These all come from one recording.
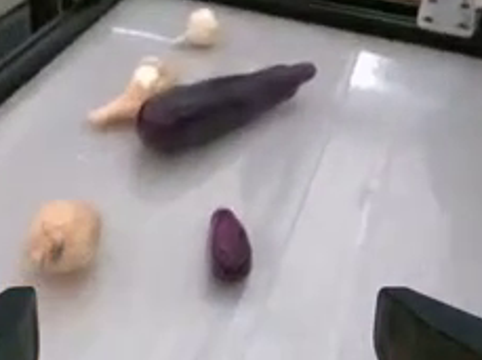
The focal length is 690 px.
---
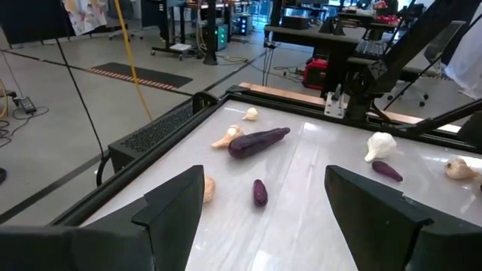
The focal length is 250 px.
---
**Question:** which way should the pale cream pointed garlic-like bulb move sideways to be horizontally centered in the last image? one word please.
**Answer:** Left

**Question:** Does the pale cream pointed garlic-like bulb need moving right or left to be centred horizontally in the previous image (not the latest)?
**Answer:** Right

